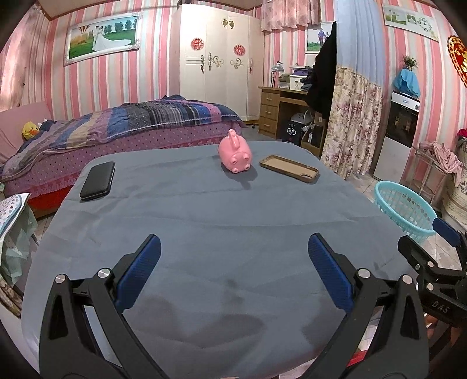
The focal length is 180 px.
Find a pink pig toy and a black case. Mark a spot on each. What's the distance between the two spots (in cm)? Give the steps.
Pink pig toy: pixel (234, 150), depth ≈ 40.1 cm
Black case: pixel (98, 183), depth ≈ 33.7 cm
Gap across the image ≈ 32.7 cm
Depth gap = 40.1 - 33.7 = 6.4 cm
Straight-line distance = sqrt(gap across the image^2 + depth gap^2) = sqrt(32.7^2 + 6.4^2) = 33.3 cm
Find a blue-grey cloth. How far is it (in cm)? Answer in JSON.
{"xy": [234, 299], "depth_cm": 17.4}
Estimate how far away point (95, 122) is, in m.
1.092
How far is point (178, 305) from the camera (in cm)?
16.2
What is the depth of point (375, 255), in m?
0.210
